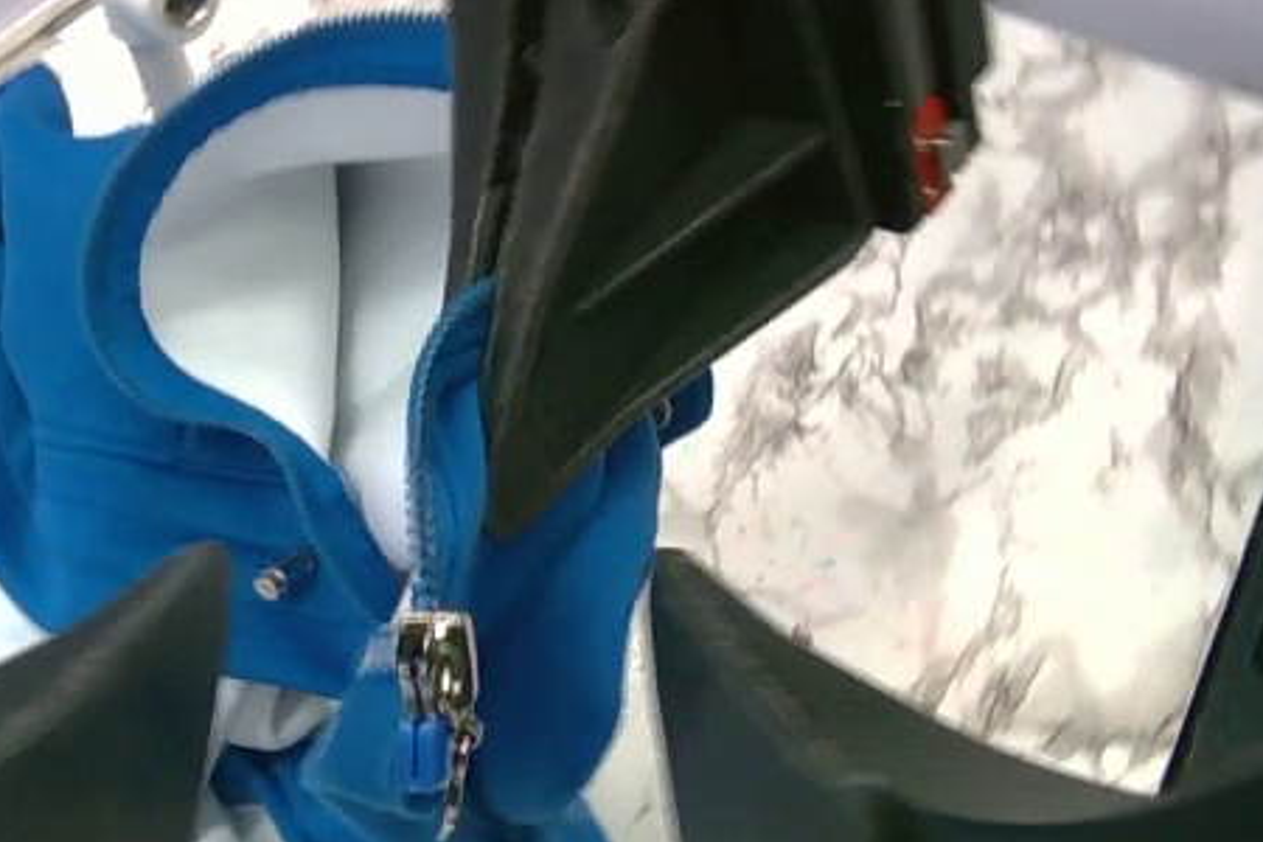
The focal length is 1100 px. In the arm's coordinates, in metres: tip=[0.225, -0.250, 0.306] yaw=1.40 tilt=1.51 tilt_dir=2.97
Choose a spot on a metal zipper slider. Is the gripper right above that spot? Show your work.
Metal zipper slider: at (436, 644)
Spot straight below the gripper: (445, 629)
Error right in the image ≈ -0.002 m
Error up in the image ≈ -0.001 m
Image right, in the arm's axes = (cos(yaw), sin(yaw)) = (cos(1.40), sin(1.40)) = (0.170, 0.985)
Image up, in the arm's axes = (-sin(yaw), cos(yaw)) = (-0.985, 0.170)
Move = error right * image right + error up * image up = -0.002 * (0.170, 0.985) + (-0.001) * (-0.985, 0.170) = (0.001, -0.002) m
Target = tip + move = (0.225, -0.250) + (0.001, -0.002) = (0.226, -0.252) m
Distance to move = sqrt(0.001^2 + (-0.002)^2) = 0.002 m
Lined up (within 0.02 m)? 0.002 < 0.02, so yes
